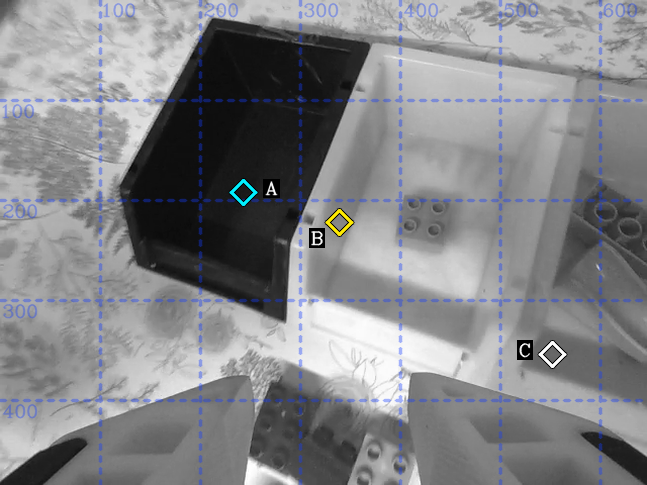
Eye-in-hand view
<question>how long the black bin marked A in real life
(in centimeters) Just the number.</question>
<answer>18.0</answer>
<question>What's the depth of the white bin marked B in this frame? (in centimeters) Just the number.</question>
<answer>25.7</answer>
